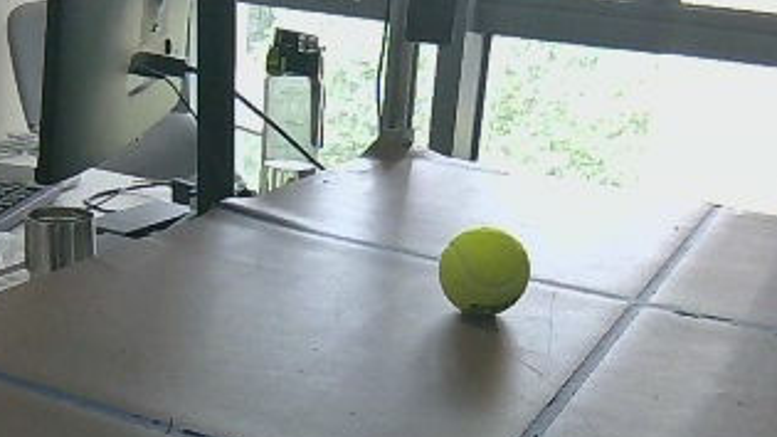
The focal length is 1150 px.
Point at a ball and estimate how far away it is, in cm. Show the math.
Location: (487, 270)
Edges: (440, 271), (529, 271)
Size in the image = 529 - 440 = 89 px
Real size ~ 6.5 cm
Depth = focal length * real size / size in the image = 1150 * 6.5 / 89 = 84.0 cm
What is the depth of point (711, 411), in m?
0.724
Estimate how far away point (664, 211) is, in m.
1.216
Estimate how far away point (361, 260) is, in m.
0.972
